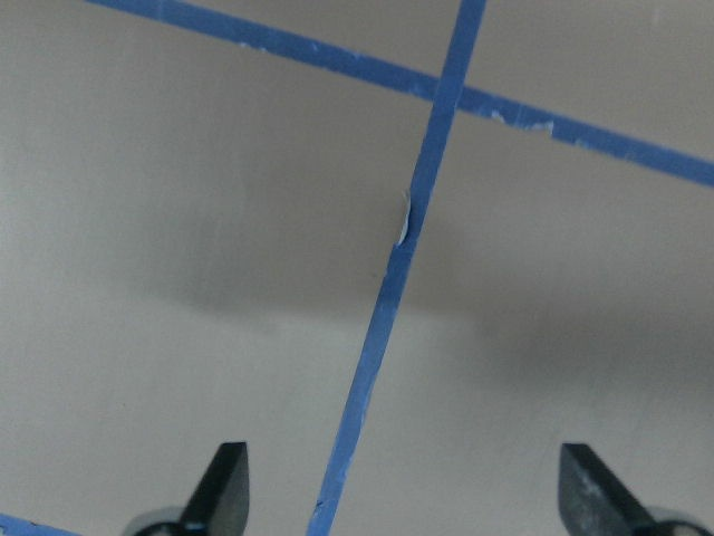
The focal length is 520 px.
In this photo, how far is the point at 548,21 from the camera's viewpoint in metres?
0.211

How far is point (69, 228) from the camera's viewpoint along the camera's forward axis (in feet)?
0.734

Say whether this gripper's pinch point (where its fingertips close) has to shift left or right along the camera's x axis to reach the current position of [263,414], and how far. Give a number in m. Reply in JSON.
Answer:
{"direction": "left", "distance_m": 0.056}

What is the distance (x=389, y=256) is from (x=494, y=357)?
6.6 centimetres

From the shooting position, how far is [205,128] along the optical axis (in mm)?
217

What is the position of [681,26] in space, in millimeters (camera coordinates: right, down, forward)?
(132, -100, 212)

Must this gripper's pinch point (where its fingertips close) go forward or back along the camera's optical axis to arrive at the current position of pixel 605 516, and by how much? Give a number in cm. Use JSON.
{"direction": "back", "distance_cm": 4.3}

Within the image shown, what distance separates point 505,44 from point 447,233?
0.081 metres

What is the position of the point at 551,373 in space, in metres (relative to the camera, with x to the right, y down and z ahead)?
(0.087, 0.047, 0.234)

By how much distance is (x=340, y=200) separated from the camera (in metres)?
0.221

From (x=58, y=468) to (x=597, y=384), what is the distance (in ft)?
0.826

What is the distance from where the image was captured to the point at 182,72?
21.3cm

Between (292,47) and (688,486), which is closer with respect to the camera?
(292,47)

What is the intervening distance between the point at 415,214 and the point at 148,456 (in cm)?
16.5

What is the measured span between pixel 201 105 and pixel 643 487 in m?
0.265

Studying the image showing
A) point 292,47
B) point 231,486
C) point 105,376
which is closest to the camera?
point 231,486

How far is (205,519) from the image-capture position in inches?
4.35

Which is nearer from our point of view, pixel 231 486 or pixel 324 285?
pixel 231 486

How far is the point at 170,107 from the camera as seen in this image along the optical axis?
21.6cm

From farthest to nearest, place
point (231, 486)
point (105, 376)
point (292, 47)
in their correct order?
point (105, 376) → point (292, 47) → point (231, 486)

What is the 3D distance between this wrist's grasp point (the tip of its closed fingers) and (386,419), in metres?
0.078

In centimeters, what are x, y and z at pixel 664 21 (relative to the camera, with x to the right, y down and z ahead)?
(12.5, -10.2, 21.1)

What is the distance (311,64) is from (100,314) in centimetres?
14.2

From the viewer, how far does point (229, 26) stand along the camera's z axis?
21.0 cm

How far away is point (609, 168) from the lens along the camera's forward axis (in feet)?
0.721

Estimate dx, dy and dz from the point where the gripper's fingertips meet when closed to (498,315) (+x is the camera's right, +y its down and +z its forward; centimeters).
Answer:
(4.9, -3.7, 6.9)

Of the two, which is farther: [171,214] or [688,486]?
[688,486]
